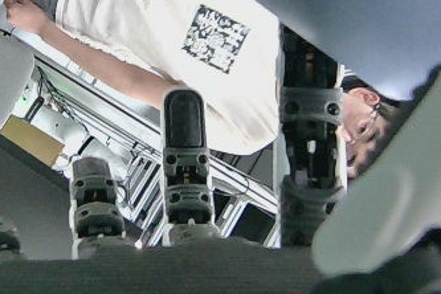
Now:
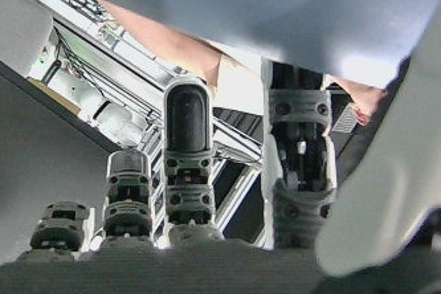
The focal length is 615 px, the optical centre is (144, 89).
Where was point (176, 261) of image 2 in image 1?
on the gripper
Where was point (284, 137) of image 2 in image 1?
moved
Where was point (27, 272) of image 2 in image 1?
on the gripper
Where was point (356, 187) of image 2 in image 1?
on the gripper
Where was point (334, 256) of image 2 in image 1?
on the gripper
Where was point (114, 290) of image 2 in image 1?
on the gripper
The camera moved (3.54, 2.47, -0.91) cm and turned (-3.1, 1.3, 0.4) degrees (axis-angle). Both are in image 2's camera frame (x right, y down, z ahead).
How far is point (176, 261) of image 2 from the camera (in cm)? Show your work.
In image 1: it moves with the camera, so can't triangulate
Depth by eye: about 11.5 cm
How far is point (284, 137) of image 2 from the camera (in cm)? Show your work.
In image 1: it moved, so can't triangulate
Depth by eye: about 19.4 cm
